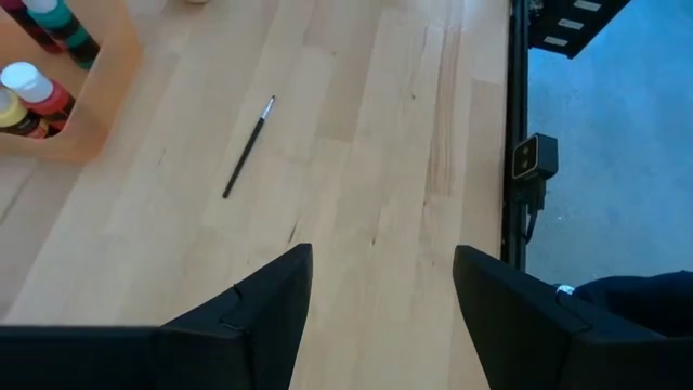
**Question:** does the gripper need to shift left to line up with the orange tray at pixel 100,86
Answer yes or no.
**Answer:** yes

**Question:** With depth held fixed, what translation aligns the gripper with the white cap at pixel 23,79, in cm?
**Answer:** left: 28.9, then up: 4.9

**Question:** How much further along its pointing direction must the tool tip go to reach the level of the orange tray, in cm?
**Answer:** 28.0

